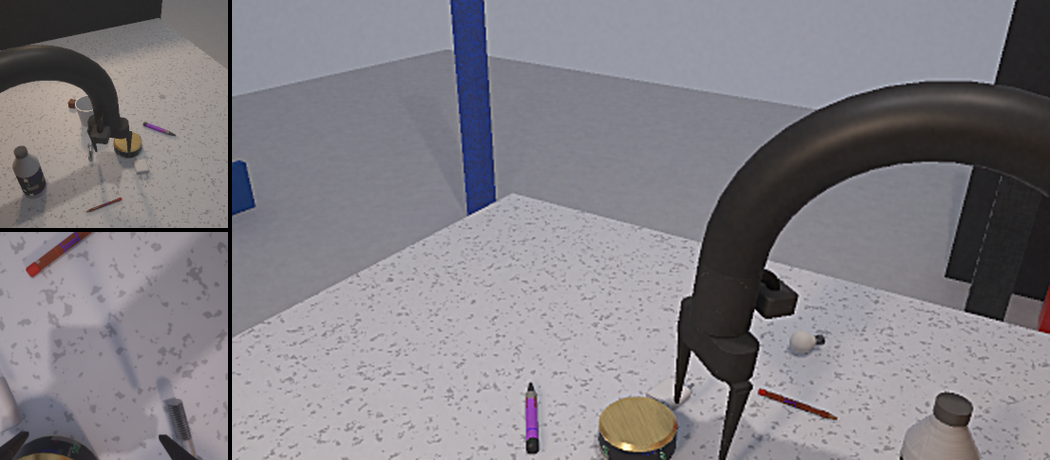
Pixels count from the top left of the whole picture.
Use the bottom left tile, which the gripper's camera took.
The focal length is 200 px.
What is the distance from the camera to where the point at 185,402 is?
0.171 m

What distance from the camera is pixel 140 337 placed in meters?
0.167

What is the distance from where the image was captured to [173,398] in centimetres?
17.0

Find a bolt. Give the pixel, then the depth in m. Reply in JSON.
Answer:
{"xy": [182, 426], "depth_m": 0.157}

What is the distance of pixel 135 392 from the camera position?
16.8 centimetres

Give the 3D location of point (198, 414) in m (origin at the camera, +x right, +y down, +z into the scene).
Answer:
(0.069, 0.057, 0.172)

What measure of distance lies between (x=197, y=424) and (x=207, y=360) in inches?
2.13

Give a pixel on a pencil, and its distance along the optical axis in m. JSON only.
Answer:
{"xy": [72, 240], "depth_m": 0.154}

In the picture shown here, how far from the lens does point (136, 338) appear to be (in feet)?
0.548

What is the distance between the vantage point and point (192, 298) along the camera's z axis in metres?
0.168

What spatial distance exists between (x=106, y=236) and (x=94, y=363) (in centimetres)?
10.0

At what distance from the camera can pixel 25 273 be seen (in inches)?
6.31

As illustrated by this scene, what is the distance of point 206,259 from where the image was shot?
168mm

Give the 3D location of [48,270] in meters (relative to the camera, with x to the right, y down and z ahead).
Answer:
(-0.052, -0.059, 0.161)
